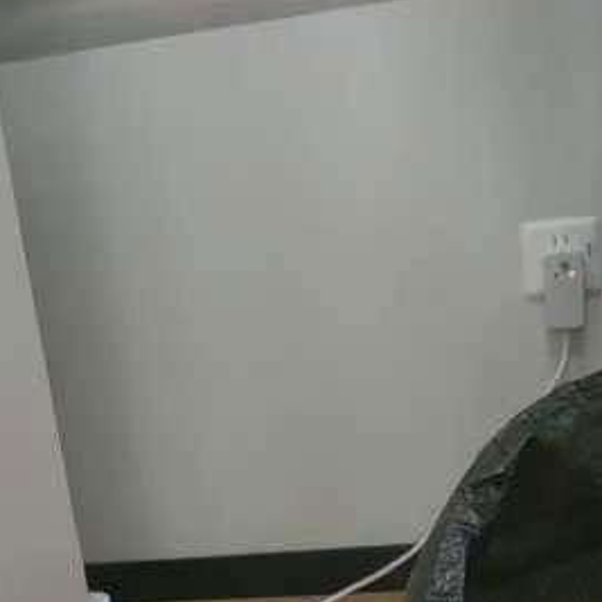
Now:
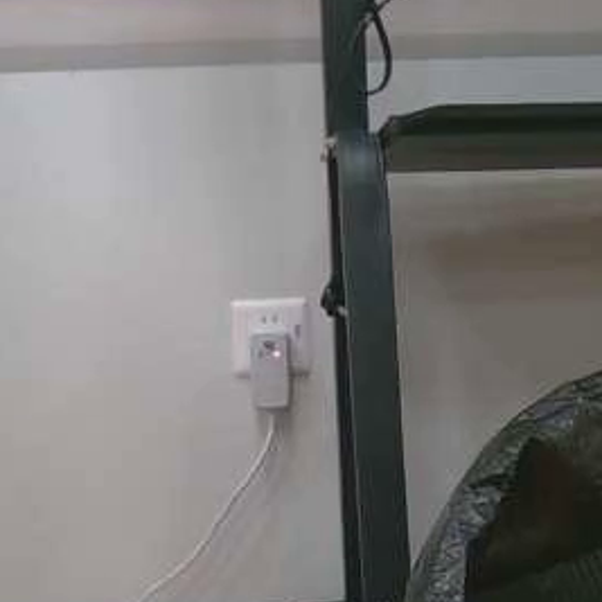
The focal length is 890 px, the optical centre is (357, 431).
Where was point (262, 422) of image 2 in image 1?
[555, 344]
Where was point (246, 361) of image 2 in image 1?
[539, 284]
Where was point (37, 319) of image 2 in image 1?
[334, 254]
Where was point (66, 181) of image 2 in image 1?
[359, 117]
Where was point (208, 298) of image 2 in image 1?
[499, 223]
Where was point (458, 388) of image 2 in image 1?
out of view
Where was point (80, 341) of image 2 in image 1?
[375, 273]
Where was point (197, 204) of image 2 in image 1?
[487, 128]
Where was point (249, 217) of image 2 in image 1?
[539, 137]
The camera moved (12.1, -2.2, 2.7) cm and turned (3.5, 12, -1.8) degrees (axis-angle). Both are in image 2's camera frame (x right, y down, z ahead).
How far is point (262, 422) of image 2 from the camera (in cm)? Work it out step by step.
In image 1: (555, 344)
Lens distortion: small
Corrected for the turn = (555, 344) rotated by (-3.5, -12, 1.8) degrees = (367, 403)
Parallax in x = 367 - 262 = 105 px
Pixels from centre = 367 - 357 = 10 px
Depth = (focal length · move right - pixels from centre · move ahead) / parallax = (890 · 12.1 - 10 · 2.7) / 105 = (10769 - 27) / 105 = 10742 / 105 = 102.3 cm
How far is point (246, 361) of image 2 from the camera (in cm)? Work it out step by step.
In image 1: (539, 284)
Lens distortion: small
Corrected for the turn = (539, 284) rotated by (-3.5, -12, 1.8) degrees = (353, 345)
Parallax in x = 353 - 246 = 107 px
Pixels from centre = 353 - 357 = -4 px
Depth = (focal length · move right - pixels from centre · move ahead) / parallax = (890 · 12.1 - (-4) · 2.7) / 107 = (10769 - (-10.8)) / 107 = 10779.8 / 107 = 100.7 cm
